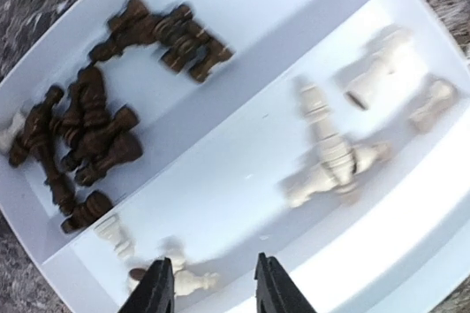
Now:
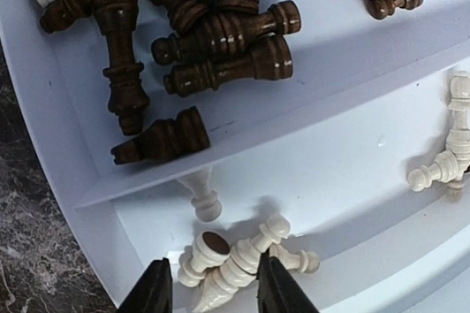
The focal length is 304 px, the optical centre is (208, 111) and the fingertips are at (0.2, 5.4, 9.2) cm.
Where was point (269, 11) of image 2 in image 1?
[114, 118]
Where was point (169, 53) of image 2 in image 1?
[69, 165]
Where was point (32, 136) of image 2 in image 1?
[15, 232]
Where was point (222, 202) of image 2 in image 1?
[135, 247]
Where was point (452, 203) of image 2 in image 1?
[350, 206]
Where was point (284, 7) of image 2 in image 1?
[120, 113]
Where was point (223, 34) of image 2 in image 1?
[89, 145]
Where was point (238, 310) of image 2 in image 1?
out of view
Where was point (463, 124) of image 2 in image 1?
[324, 132]
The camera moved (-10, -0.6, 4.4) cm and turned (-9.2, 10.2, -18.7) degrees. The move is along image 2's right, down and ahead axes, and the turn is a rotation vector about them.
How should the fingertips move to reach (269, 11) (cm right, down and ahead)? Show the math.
Match in image 1: (114, 118)
Lens distortion: small
Without the rotation = (114, 118) rotated by (9.2, -10.2, 18.7) degrees = (60, 25)
Disparity in x = 60 − 269 = -209 px
Pixels from centre = 60 − 208 = -148 px
Depth = (focal length × move right − pixels from centre × move ahead) ÷ disparity = (304 × (-10) − (-148) × 4.4) ÷ (-209) = (-3040 − (-651.2)) ÷ (-209) = -2388.8 ÷ (-209) = 11.4 cm
Right of the camera ≈ 2.4 cm
Down from the camera ≈ -3.9 cm
From the fingertips = (right, down, depth) − fingertips = (2.4, -3.9, 11.4) − (0.2, 5.4, 9.2) = (2.2, -9.3, 2.2) cm
Would closing now pinch that exact spot? no
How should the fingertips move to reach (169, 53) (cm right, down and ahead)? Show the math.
Match in image 1: (69, 165)
Lens distortion: too large to triangulate
Depth ≈ 10.9 cm
Right of the camera = (x − centre x) × depth ÷ focal length = (169 − 208) × 10.9 ÷ 304 = -1.4 cm
Down from the camera = (y − centre y) × depth ÷ focal length = (53 − 111) × 10.9 ÷ 304 = -2.1 cm
From the fingertips = (right, down, depth) − fingertips = (-1.4, -2.1, 10.9) − (0.2, 5.4, 9.2) = (-1.6, -7.5, 1.7) cm
Would closing now pinch that exact spot? no
